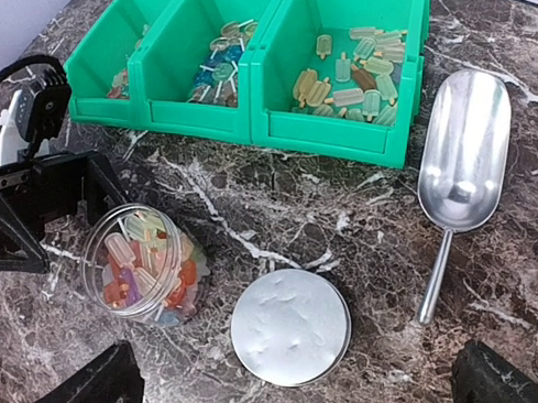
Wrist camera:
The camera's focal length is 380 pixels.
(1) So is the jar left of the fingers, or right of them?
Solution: left
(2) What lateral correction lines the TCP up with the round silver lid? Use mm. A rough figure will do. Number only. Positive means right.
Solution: -5
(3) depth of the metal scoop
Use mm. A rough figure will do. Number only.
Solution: 235
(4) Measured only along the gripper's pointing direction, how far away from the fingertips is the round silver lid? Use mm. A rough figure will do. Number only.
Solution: 111
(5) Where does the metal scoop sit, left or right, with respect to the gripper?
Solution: right
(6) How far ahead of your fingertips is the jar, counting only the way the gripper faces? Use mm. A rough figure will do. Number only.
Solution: 130
